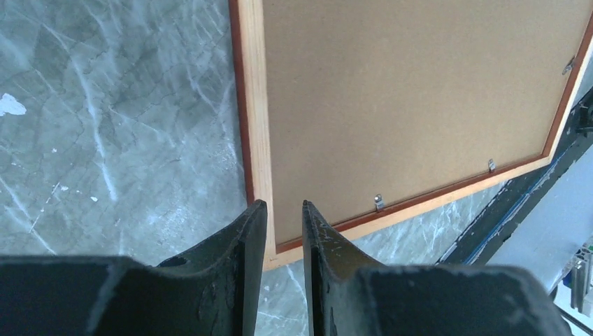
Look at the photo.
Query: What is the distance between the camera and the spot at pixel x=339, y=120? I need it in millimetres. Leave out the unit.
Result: 240
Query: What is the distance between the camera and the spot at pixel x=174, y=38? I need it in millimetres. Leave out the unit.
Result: 168
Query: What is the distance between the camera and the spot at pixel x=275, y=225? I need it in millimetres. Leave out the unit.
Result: 242
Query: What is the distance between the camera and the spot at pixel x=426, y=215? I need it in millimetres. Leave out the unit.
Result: 355
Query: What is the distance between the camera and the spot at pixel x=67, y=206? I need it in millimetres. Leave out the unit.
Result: 173
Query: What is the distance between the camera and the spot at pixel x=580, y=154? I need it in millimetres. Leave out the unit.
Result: 499
